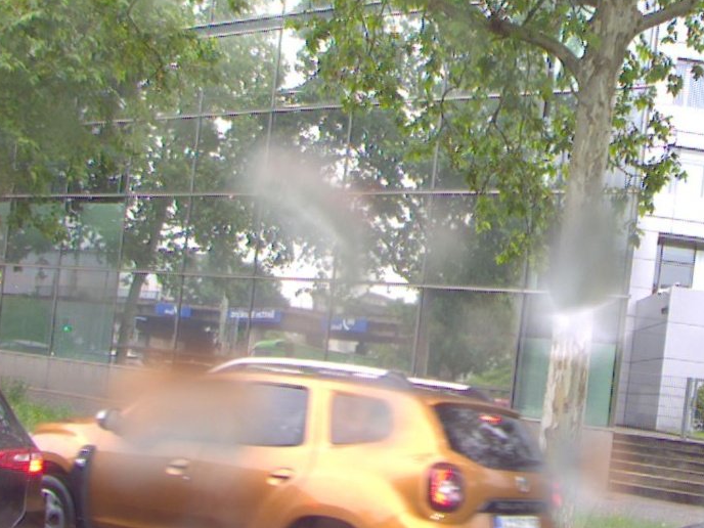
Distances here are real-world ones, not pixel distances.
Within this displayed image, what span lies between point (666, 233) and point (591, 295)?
34.9 meters

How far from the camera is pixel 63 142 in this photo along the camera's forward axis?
20.0 meters

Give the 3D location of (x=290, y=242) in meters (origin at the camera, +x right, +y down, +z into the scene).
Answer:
(-2.04, -0.67, 36.64)

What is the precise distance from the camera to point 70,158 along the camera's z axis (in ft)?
65.1

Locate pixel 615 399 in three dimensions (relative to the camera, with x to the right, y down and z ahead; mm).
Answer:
(5010, 2425, 18578)

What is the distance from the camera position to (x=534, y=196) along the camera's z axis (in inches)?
476

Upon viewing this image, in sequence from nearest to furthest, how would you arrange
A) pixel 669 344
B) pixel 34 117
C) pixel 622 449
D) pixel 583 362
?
pixel 583 362 < pixel 34 117 < pixel 622 449 < pixel 669 344

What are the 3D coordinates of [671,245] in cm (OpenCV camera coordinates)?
(1422, -92, 4394)

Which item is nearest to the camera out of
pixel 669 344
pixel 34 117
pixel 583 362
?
pixel 583 362

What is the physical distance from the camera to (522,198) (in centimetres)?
1230

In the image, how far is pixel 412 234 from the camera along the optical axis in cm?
3600

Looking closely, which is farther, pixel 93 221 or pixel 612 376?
pixel 93 221

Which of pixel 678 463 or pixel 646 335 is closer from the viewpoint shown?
pixel 678 463

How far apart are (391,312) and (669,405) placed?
1770cm

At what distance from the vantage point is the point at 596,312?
9.70 m

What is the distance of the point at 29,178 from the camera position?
19.7 m

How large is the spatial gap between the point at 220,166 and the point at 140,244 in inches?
197

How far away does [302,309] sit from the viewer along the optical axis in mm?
24150

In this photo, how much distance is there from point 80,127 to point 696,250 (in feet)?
104

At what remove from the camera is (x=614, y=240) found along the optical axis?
1333 cm

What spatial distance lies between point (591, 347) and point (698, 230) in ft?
116

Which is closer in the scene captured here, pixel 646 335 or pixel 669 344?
pixel 669 344

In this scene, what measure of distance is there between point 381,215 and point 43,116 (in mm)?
11949
